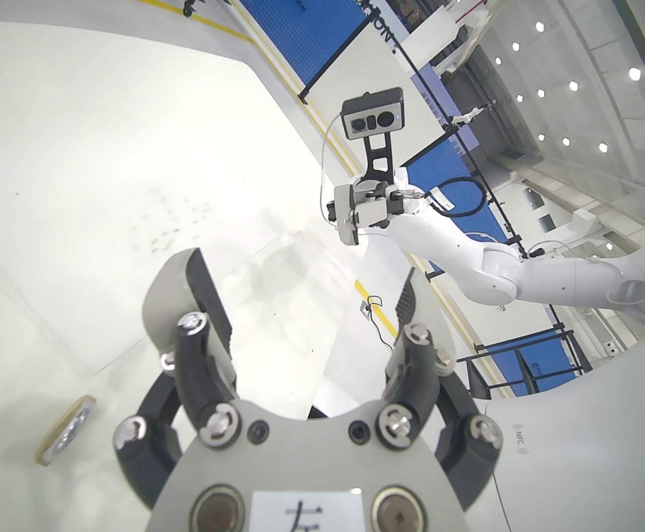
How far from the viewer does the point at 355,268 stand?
597 millimetres

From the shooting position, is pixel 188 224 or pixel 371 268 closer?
pixel 188 224

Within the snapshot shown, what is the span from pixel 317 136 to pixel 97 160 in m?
3.085

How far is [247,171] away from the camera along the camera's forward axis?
16.65 inches

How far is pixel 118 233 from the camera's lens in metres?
0.229

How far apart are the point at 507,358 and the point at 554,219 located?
10.397ft

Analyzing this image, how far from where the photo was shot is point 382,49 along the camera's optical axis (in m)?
2.372

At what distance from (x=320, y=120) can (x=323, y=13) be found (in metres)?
1.044

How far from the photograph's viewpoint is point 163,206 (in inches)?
10.85

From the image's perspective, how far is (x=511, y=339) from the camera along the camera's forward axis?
3317 millimetres

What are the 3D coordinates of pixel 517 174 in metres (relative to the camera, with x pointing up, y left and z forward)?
(1.993, -4.444, 4.990)

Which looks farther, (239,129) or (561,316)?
(561,316)

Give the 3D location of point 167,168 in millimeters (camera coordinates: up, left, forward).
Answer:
(125, 187, 301)

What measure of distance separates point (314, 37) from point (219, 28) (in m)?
1.030

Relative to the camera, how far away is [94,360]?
0.181 meters

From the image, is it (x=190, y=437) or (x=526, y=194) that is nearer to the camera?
(x=190, y=437)

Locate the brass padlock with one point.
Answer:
(65,430)

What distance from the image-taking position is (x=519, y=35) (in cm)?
398.4
